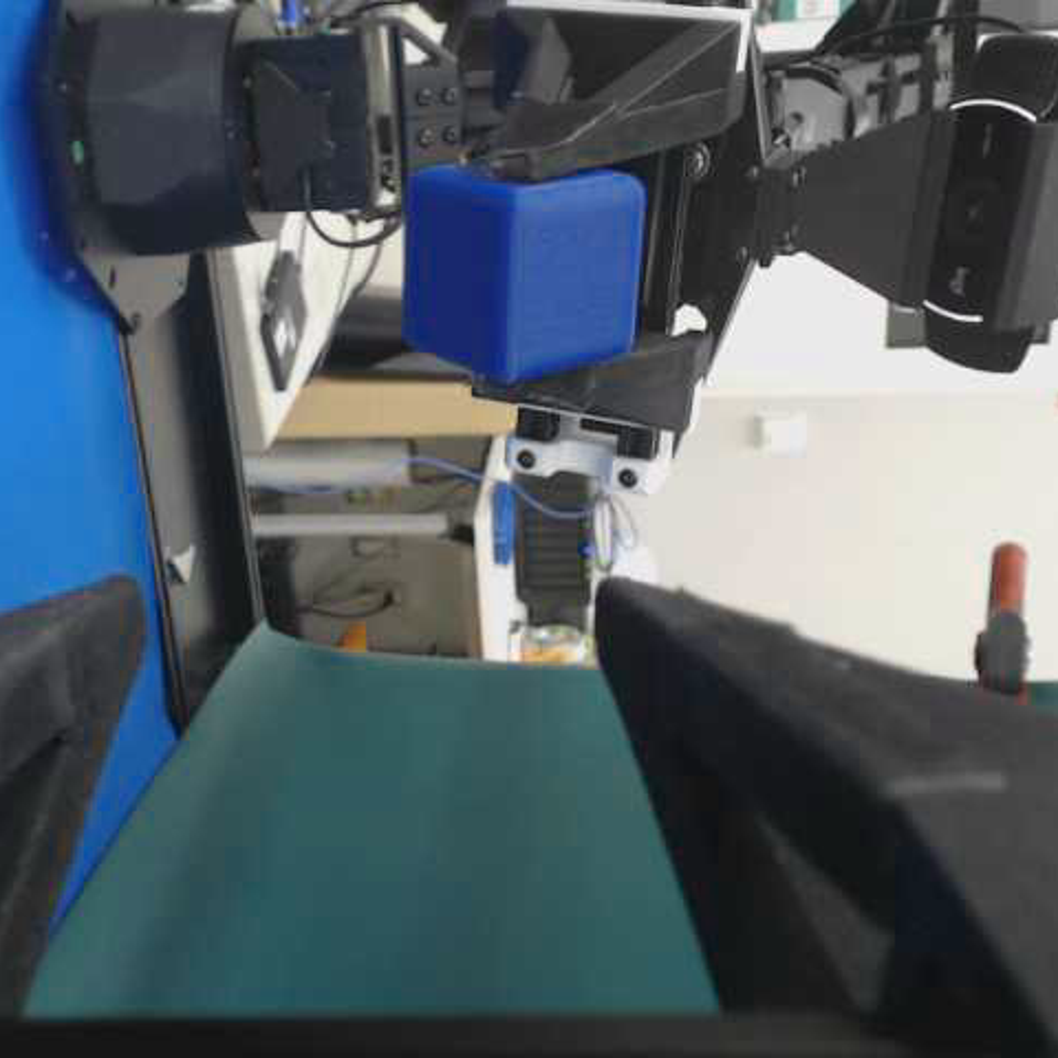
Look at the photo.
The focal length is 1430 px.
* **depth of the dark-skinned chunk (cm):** dark-skinned chunk not visible
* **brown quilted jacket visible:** false
